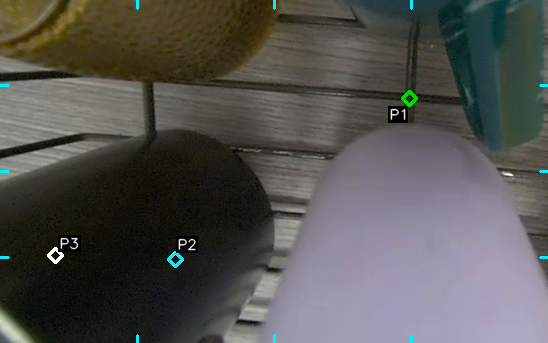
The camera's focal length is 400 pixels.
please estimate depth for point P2 12.7 cm
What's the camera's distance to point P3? 10.4 cm
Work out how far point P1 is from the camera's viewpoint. 16.5 cm
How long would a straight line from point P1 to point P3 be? 12.6 cm
